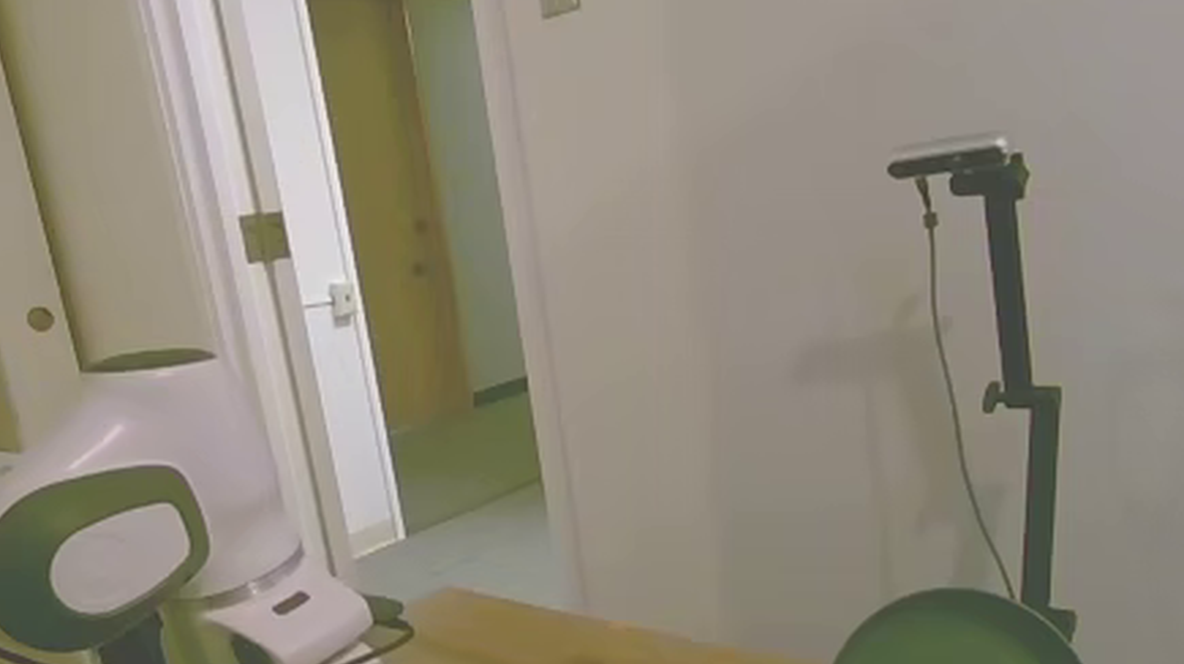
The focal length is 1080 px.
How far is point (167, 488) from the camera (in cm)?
54.8
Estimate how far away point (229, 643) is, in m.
0.599
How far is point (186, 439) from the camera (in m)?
0.569
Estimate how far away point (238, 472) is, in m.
0.590
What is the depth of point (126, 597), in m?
0.533
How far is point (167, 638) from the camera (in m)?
0.699
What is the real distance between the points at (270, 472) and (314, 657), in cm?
10.9
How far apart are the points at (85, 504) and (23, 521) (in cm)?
2.8
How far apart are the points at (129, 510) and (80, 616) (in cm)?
5.5
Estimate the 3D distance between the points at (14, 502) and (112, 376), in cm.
8.4
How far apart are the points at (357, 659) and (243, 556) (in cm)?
8.6
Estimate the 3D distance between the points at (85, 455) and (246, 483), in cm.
8.5
